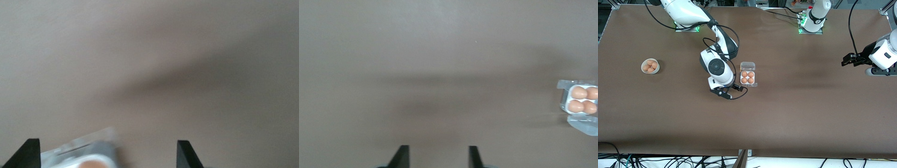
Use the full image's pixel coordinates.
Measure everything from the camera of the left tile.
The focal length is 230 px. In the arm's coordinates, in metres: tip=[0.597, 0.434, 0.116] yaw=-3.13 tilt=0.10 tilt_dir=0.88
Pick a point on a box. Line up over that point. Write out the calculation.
Box: pixel (112, 156)
Going straight down, the gripper lands at: (122, 91)
Gap right in the image ≈ -0.012 m
Gap up in the image ≈ -0.078 m
Image right, in the arm's axes = (cos(yaw), sin(yaw)) = (cos(-3.13), sin(-3.13)) = (-1.000, -0.012)
Image up, in the arm's axes = (-sin(yaw), cos(yaw)) = (0.012, -1.000)
Move = gap right × image right + gap up × image up = -0.012 × (-1.000, -0.012) + (-0.078) × (0.012, -1.000) = (0.011, 0.078) m
Goal = tip + move = (0.597, 0.434) + (0.011, 0.078) = (0.608, 0.512) m
Length of the move = √(0.011² + 0.078²) = 0.079 m
Lined up before moving (within 0.02 m)? 0.079 ≥ 0.02, so no
